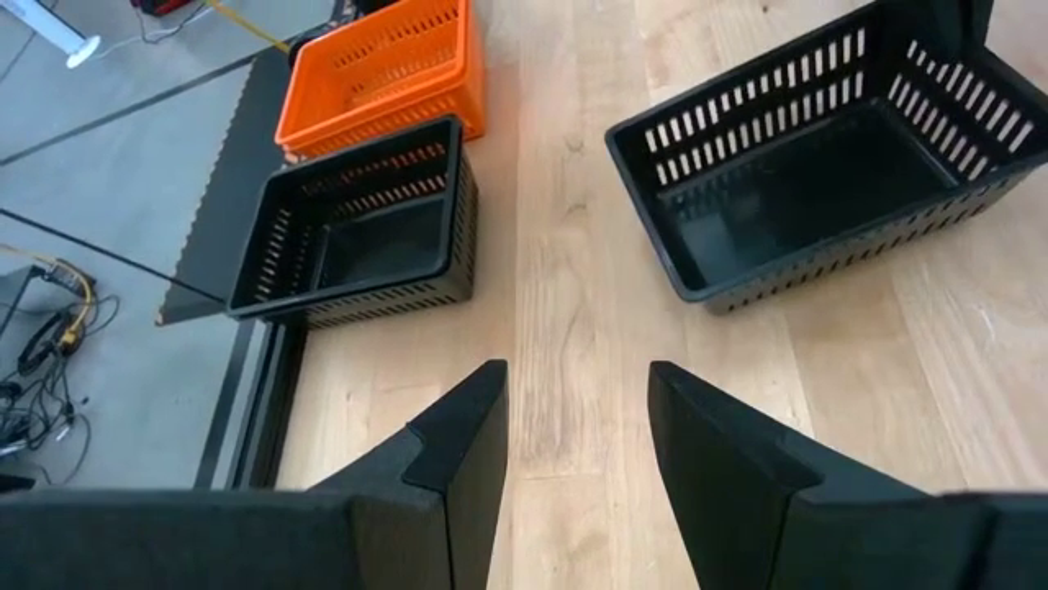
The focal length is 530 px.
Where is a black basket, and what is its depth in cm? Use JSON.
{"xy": [362, 243], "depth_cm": 38.9}
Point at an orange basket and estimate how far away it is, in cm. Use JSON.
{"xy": [387, 74], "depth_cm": 46.3}
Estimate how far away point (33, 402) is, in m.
1.903
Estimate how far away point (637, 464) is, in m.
0.252
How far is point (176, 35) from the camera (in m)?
3.112
